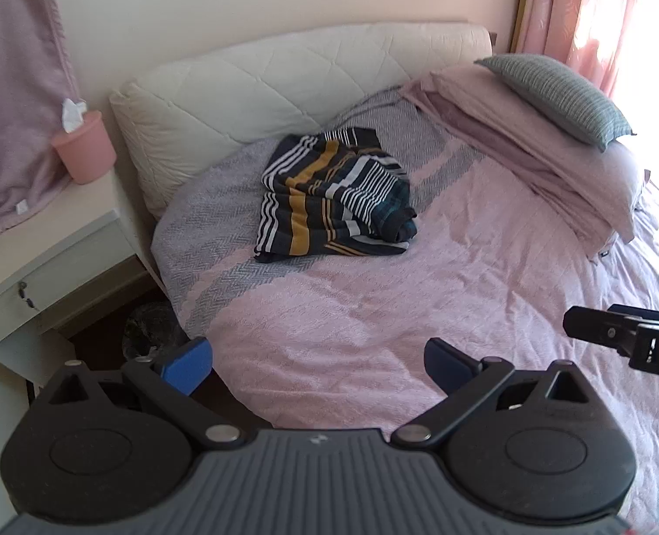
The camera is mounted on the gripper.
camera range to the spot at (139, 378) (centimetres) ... 7.8
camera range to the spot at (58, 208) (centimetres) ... 49.1
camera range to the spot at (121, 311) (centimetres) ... 99.7
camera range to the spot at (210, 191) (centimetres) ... 62.3
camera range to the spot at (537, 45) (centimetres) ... 118.7
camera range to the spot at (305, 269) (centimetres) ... 51.9
